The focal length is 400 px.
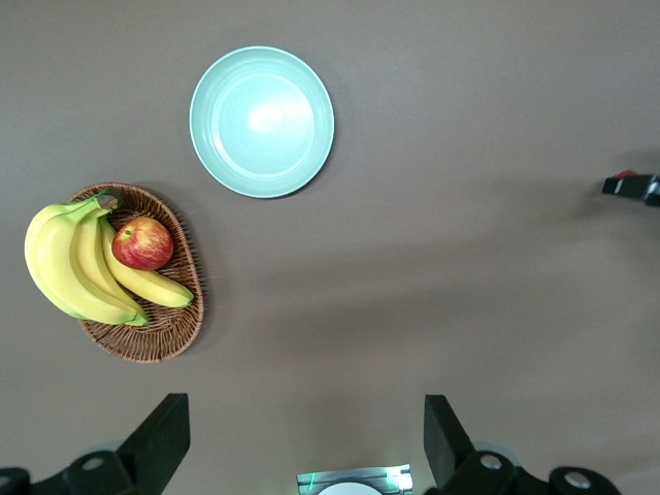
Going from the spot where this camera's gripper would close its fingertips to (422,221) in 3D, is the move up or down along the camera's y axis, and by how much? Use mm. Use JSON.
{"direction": "up", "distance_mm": 107}

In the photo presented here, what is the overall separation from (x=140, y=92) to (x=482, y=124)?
477 mm

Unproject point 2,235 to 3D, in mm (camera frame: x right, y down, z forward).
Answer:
(-516, -26, 619)

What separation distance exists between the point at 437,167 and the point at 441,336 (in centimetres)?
25.8

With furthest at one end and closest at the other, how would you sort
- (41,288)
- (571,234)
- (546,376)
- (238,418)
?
(238,418), (546,376), (571,234), (41,288)

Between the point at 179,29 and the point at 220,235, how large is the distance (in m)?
0.29

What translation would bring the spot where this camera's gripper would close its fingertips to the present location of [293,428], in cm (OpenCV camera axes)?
(-5.7, 23.5, 50.7)

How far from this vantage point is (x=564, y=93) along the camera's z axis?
1.738 feet

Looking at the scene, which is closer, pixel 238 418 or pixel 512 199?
pixel 512 199

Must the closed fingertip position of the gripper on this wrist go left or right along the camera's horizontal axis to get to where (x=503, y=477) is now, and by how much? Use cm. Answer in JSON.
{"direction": "right", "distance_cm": 5.2}

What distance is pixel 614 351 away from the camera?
610 millimetres

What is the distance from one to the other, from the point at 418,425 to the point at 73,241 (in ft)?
1.92

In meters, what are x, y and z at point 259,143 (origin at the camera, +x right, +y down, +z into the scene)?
(-0.104, -0.152, 0.562)

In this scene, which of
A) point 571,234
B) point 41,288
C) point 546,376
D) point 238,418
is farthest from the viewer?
point 238,418

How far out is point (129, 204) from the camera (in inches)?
22.89

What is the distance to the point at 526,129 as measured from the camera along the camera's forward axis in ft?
1.78

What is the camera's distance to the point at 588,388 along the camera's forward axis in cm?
62.6

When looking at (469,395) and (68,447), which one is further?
(68,447)

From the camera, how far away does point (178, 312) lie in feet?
2.03

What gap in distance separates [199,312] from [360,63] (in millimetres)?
423

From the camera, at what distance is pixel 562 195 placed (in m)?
0.56

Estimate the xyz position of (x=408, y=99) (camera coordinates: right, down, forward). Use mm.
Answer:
(103, -207, 542)

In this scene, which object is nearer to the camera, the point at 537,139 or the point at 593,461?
the point at 537,139

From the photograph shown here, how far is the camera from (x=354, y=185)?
57.2cm

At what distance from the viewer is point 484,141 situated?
549 mm

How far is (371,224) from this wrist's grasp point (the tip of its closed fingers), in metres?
0.44

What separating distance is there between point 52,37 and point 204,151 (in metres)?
0.26
